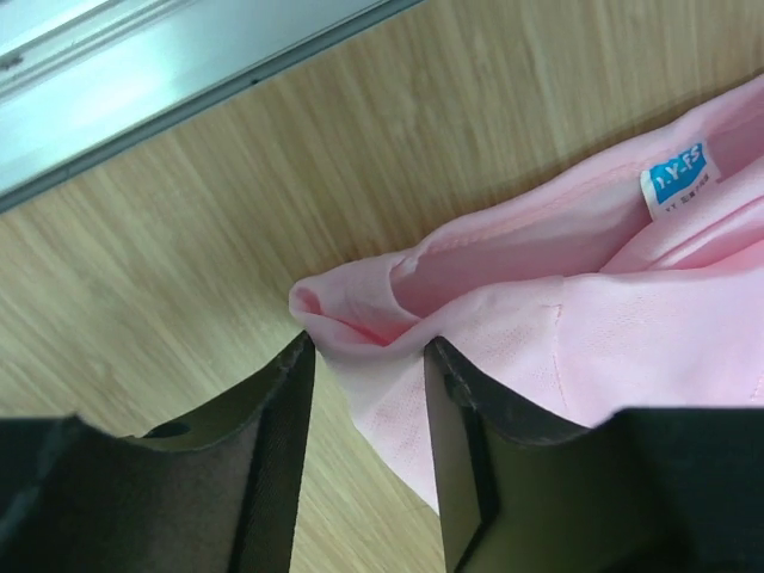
<question>The pink cloth — depth? In centimetres, please.</question>
<answer>15.2 cm from the camera.</answer>
<question>Any idea how far the pink cloth seen at (x=598, y=307) is from the small blue label seen at (x=672, y=176)? In centimetres, please.</question>
<answer>About 4.7 cm, straight-line.</answer>
<question>Can you estimate how long the small blue label is? In centimetres, please.</question>
<answer>1.8 cm.</answer>
